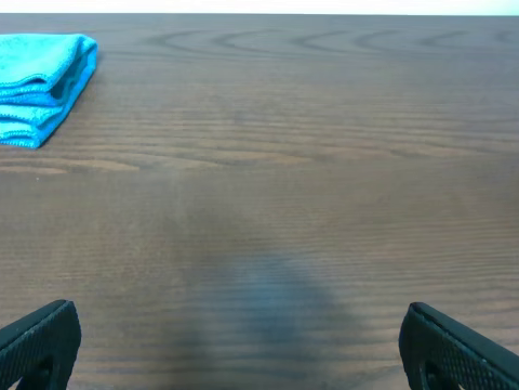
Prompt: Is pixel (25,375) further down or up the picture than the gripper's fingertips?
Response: Pixel (25,375) is further down in the picture.

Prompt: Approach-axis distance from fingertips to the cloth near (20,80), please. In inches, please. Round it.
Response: 10 inches ahead.

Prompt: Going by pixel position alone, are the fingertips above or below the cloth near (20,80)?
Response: The fingertips appear below the cloth near (20,80) in the photo.

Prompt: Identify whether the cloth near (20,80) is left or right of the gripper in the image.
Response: Left for the cloth near (20,80).

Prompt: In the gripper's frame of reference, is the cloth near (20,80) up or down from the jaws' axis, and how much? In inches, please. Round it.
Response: It's 1 inch up in the gripper's frame.

